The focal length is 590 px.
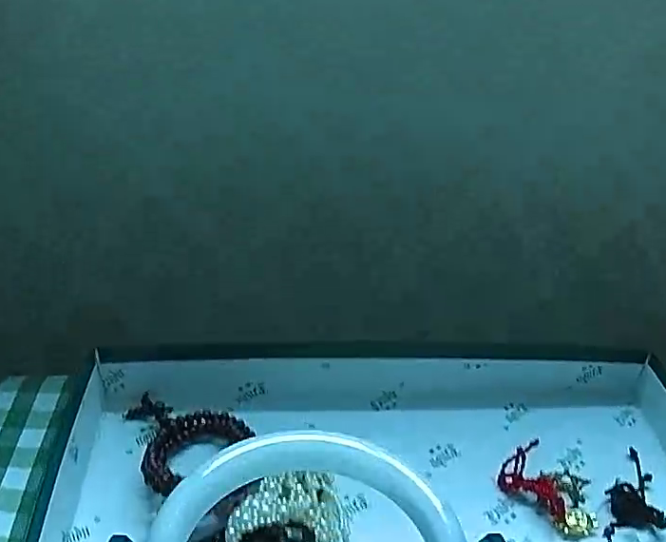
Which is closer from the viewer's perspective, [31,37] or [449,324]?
[31,37]

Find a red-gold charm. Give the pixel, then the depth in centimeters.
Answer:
[543,490], 25.4 centimeters

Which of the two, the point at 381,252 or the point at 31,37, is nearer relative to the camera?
the point at 31,37

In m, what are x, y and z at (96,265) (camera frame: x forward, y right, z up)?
(0.464, -0.196, 0.010)

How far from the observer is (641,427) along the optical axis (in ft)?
1.023

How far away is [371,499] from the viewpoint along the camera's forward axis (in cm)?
25.7

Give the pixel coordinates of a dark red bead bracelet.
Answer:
[187, 437]

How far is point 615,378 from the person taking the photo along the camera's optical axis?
0.329m

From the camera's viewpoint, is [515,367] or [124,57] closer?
[515,367]

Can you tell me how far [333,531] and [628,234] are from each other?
404 mm

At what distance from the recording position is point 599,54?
0.405 m

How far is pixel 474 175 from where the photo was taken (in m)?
0.456

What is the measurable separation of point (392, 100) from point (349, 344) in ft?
0.663

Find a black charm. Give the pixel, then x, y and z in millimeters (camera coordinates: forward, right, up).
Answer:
(634,504), at (247, 152, -107)

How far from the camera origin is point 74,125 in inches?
15.86

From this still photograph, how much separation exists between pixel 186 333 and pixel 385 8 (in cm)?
31.5

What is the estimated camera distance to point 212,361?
11.85 inches

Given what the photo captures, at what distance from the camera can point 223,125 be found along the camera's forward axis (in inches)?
16.50

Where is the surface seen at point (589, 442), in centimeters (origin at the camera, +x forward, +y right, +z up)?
(29.9, 14.6, -9.0)

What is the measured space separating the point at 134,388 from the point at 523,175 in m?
0.337
